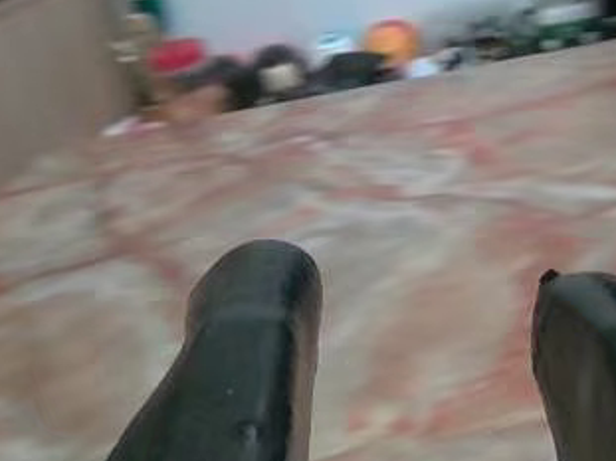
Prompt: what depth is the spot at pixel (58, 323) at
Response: I'd estimate 57.4 cm.

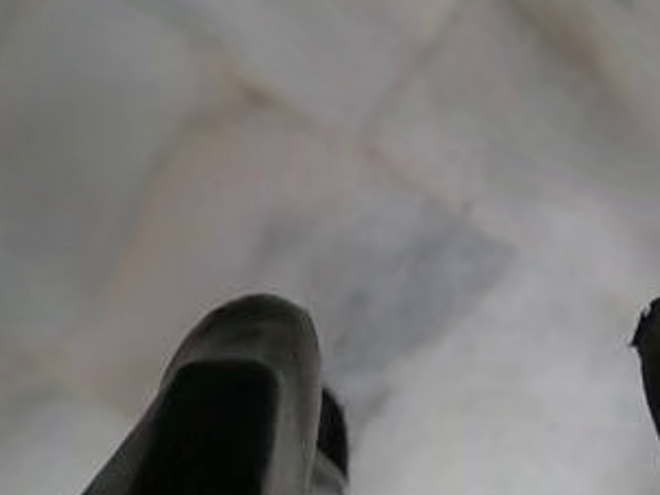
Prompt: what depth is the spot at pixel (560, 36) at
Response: I'd estimate 64.6 cm.

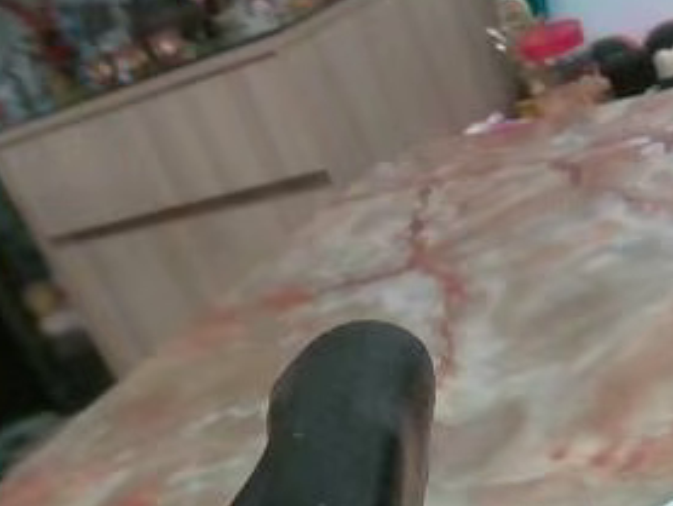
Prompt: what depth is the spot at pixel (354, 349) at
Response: I'd estimate 9.5 cm.

